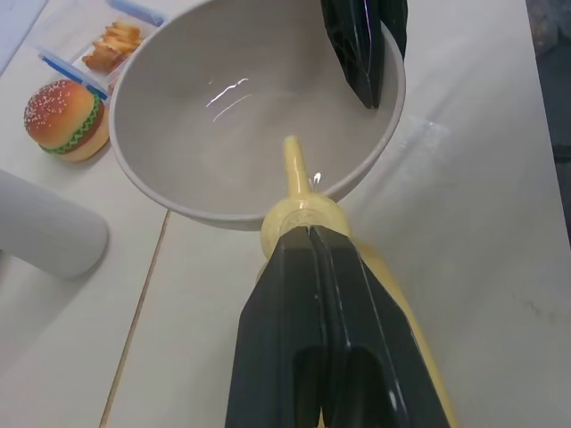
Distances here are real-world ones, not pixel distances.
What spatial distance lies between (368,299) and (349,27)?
0.12 m

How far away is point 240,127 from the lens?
7.61 inches

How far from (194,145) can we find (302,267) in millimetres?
137

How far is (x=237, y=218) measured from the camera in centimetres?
13.0

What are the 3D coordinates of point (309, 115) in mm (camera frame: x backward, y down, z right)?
(-187, -53, 13)

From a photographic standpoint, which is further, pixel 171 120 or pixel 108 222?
pixel 108 222

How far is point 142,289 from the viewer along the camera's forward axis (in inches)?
13.40

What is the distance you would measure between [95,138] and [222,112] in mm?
293

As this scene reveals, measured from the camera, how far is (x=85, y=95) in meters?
0.40

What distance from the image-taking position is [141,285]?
342 millimetres

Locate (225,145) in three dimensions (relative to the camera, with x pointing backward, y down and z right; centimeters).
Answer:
(-19.0, -3.8, -3.2)

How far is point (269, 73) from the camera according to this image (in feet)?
0.63

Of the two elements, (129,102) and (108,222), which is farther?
(108,222)

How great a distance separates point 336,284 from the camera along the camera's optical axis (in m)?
0.06

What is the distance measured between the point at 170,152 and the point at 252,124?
47 mm

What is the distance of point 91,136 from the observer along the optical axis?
411 mm

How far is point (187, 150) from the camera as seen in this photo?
0.18 metres

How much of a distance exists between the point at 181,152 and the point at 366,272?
0.14m

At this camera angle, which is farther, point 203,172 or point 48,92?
point 48,92

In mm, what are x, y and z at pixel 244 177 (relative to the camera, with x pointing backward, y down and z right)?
(-178, -19, -20)

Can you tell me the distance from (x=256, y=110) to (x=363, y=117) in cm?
6.5
